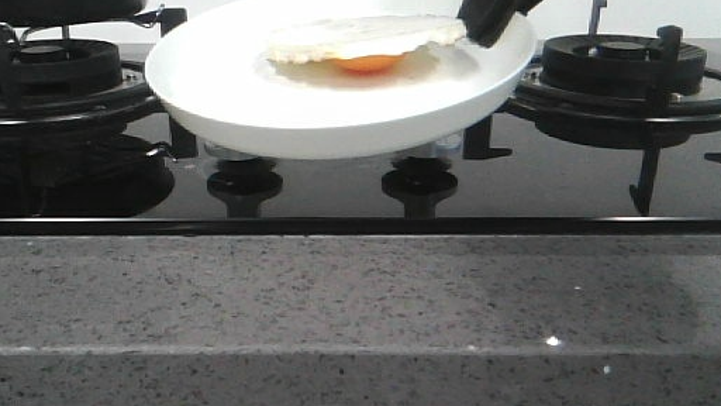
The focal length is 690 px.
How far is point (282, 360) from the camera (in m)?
0.23
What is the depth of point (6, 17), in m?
0.44
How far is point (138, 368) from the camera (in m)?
0.23
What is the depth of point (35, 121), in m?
0.46
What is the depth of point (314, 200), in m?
0.86
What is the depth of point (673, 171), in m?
0.83
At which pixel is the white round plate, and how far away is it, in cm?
(209, 59), 37.8 cm
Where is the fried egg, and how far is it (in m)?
(359, 44), 0.303 m
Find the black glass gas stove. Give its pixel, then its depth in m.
(23, 131), 0.449 m
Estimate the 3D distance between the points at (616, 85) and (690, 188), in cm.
44.5
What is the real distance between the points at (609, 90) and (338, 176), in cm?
41.4
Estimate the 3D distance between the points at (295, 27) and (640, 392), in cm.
27.6
